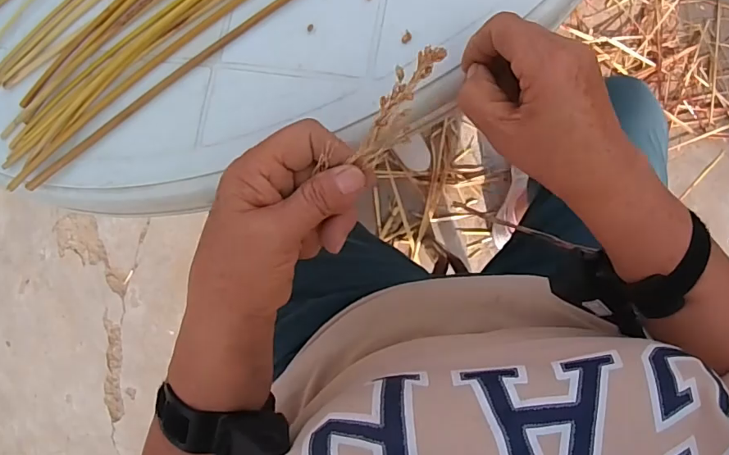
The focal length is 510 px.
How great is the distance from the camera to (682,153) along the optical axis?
947 millimetres

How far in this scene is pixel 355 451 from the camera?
216 mm

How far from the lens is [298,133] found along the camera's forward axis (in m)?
0.248

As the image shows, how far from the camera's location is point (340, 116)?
29.6cm

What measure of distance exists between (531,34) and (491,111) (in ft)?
0.147

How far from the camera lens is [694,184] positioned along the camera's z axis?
95.5 centimetres

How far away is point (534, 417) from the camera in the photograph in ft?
0.710

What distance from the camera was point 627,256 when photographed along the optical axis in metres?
0.259

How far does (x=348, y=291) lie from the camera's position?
45.2 cm

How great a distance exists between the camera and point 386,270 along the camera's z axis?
0.486 meters

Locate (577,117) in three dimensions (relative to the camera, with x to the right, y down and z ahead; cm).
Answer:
(10.2, -5.1, 22.1)

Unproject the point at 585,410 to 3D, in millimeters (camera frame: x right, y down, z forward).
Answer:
(100, 91, 212)

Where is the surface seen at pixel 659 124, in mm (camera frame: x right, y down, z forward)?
(331, -108, 490)
